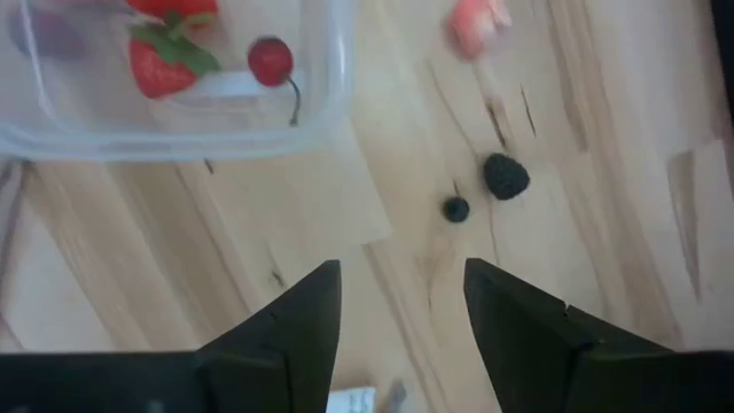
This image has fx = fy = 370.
Q: In a 180-degree rotated copy of this photo, is the gripper to the left of the cherry at (x=270, y=60)?
Options: no | yes
A: yes
Q: Does the strawberry at (x=161, y=63) appear somewhere other than right of the photo's centre?
Options: yes | no
A: yes
